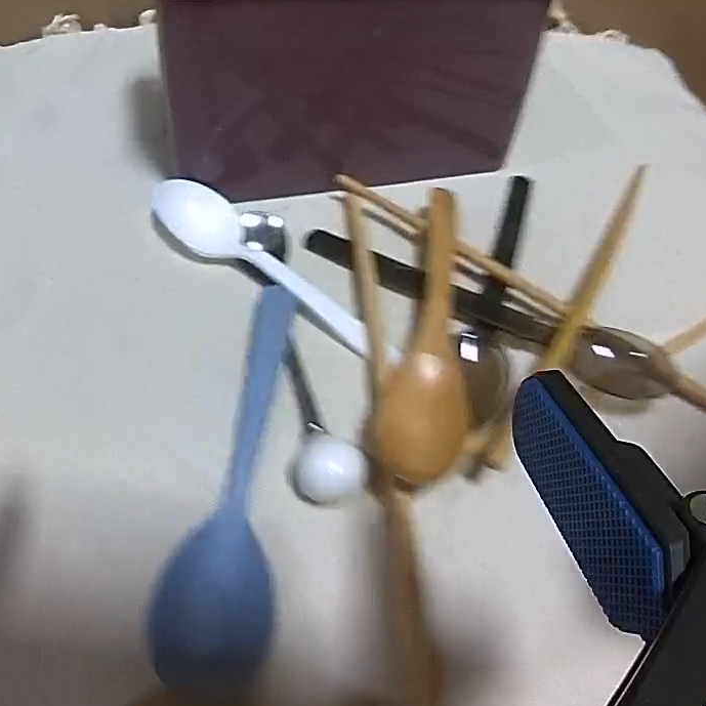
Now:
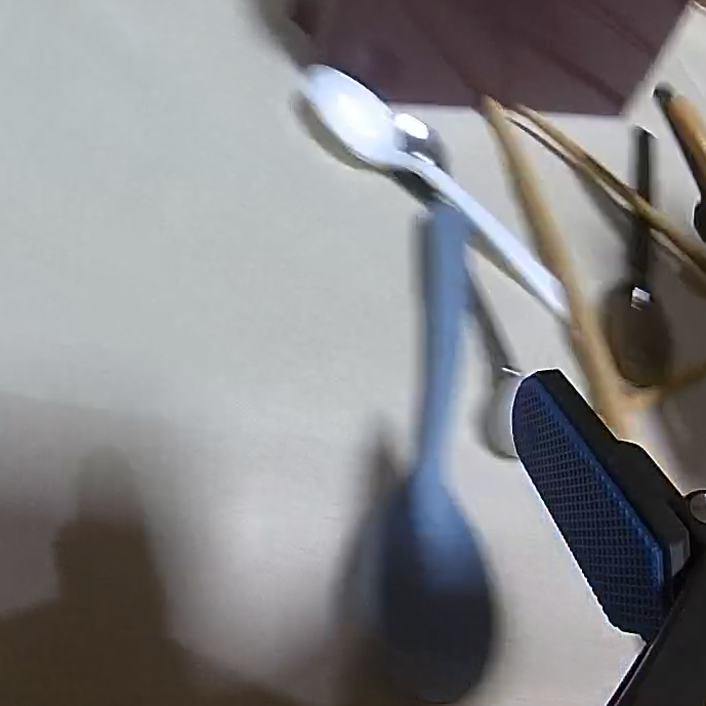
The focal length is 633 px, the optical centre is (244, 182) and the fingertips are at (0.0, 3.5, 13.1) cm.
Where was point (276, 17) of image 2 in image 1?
[152, 135]
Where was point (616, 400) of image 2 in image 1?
[426, 439]
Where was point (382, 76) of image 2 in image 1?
[235, 177]
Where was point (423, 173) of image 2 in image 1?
[255, 261]
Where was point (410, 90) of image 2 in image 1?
[263, 186]
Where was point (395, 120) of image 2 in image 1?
[238, 216]
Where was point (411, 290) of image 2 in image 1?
[234, 362]
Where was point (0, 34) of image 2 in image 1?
out of view
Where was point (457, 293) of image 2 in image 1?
[275, 360]
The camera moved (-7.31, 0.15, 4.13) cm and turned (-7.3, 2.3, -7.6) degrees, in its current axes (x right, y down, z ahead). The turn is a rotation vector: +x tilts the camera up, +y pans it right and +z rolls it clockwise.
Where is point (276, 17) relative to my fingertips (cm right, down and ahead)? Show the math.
In image 1: (152, 135)
Lens distortion: small
With the camera's turn undone = (152, 135) rotated by (7.3, -2.3, 7.6) degrees = (137, 38)
Disparity in x = 137 - 276 = -139 px
Pixels from centre = 137 - 244 = -107 px
Depth = (focal length * move right - pixels from centre * move ahead) / disparity = (633 * (-7.31) - (-107) * 4.13) / (-139) = (-4627.23 - (-441.91)) / (-139) = -4185.32 / (-139) = 30.1 cm
Right of the camera: about 1.5 cm
Down from the camera: about -8.0 cm
Offset = (right, down, depth) - fingertips = (1.5, -8.0, 30.1) - (0.0, 3.5, 13.1) = (1.5, -11.5, 17.0) cm
Between the fingers? no
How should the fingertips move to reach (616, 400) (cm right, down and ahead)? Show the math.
In image 1: (426, 439)
Lens distortion: too large to triangulate
Estimated depth: about 16.6 cm
Right of the camera: about 11.7 cm
Down from the camera: about 6.9 cm
Offset = (right, down, depth) - fingertips = (11.7, 6.9, 16.6) - (0.0, 3.5, 13.1) = (11.7, 3.4, 3.5) cm
Between the fingers? no
